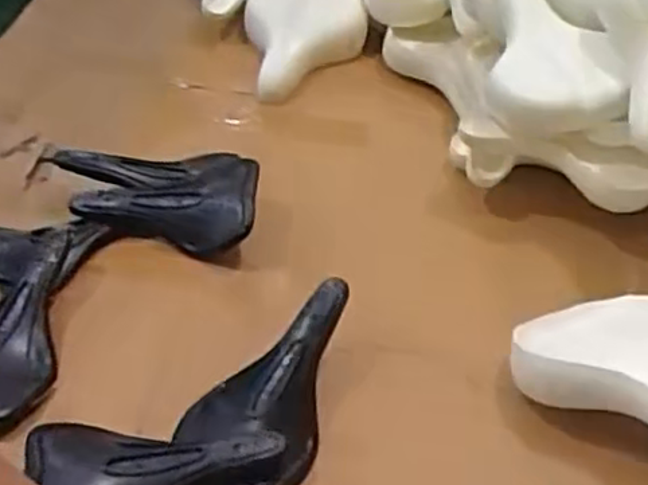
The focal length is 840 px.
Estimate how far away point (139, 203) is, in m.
0.960
